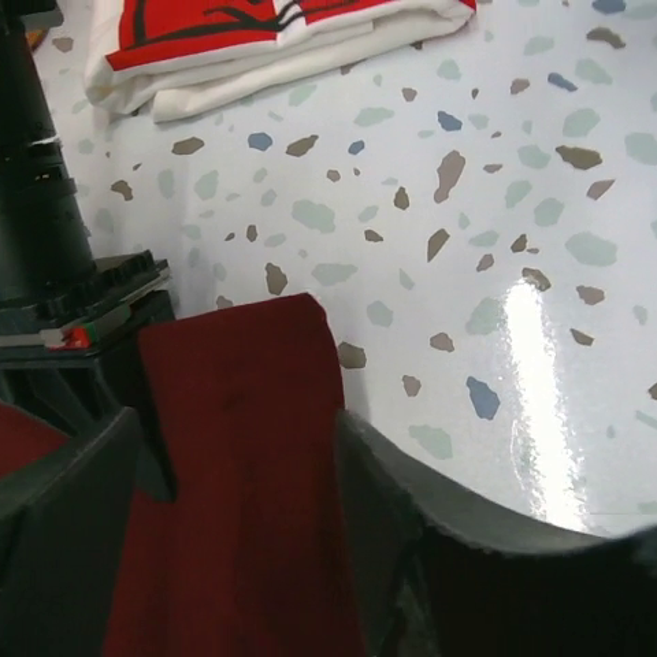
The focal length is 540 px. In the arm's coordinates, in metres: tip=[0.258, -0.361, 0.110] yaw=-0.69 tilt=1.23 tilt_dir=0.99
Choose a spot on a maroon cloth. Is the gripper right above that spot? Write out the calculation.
Maroon cloth: pixel (236, 571)
Where the gripper would land: (308, 463)
Error right in the picture ≈ -0.033 m
Error up in the picture ≈ -0.044 m
Picture right, in the arm's axes = (cos(yaw), sin(yaw)) = (cos(-0.69), sin(-0.69)) = (0.771, -0.637)
Picture up, in the arm's axes = (-sin(yaw), cos(yaw)) = (0.637, 0.771)
Move = error right × picture right + error up × picture up = -0.033 × (0.771, -0.637) + (-0.044) × (0.637, 0.771) = (-0.053, -0.013) m
New position = tip + move = (0.258, -0.361) + (-0.053, -0.013) = (0.205, -0.374) m
Distance to move = √((-0.053)² + (-0.013)²) = 0.055 m
Lined up (within 0.02 m)? 0.055 ≥ 0.02, so no
